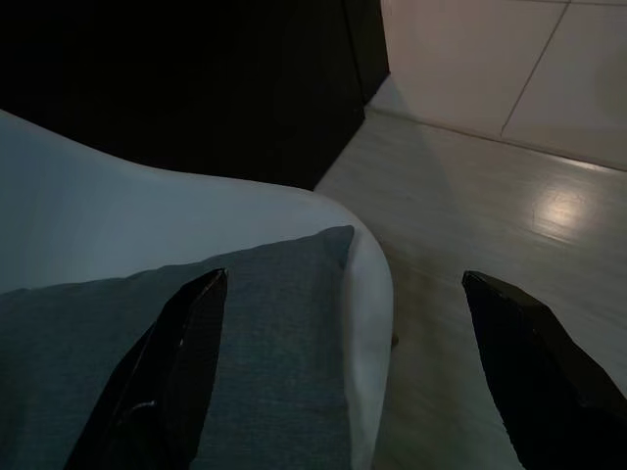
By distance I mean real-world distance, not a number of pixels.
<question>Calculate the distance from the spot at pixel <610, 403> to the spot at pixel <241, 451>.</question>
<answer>8.5 inches</answer>
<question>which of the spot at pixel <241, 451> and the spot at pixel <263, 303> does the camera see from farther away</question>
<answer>The spot at pixel <263, 303></answer>
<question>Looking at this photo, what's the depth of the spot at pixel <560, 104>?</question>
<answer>35.5 inches</answer>
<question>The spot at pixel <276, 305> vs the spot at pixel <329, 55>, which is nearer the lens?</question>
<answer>The spot at pixel <276, 305></answer>
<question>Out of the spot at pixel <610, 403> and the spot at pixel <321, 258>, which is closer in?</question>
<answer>The spot at pixel <610, 403></answer>
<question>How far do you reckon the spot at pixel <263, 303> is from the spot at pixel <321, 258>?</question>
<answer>2.2 inches</answer>
